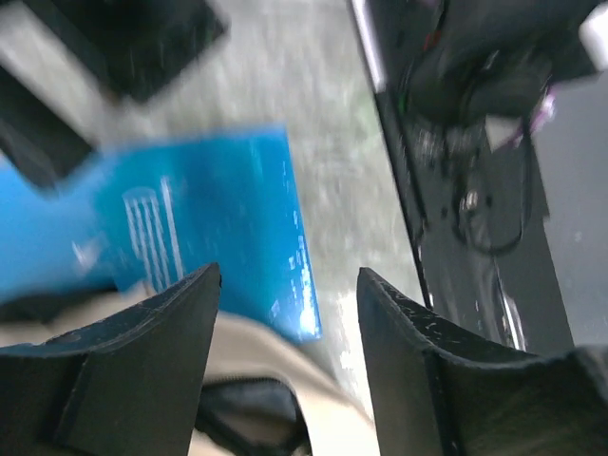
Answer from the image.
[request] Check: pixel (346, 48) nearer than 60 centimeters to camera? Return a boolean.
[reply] true
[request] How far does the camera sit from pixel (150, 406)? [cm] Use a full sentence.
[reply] Pixel (150, 406) sits 8 centimeters from the camera.
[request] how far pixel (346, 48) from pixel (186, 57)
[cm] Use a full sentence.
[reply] The 3D distance between pixel (346, 48) and pixel (186, 57) comes to 17 centimeters.
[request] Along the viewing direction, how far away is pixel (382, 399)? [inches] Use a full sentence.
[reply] Looking through the camera, pixel (382, 399) is about 4 inches away.
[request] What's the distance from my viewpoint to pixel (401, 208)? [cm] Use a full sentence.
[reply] From the lens, pixel (401, 208) is about 30 centimeters away.
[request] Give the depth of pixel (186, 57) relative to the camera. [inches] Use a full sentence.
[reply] Measured from the camera, pixel (186, 57) is 7 inches away.
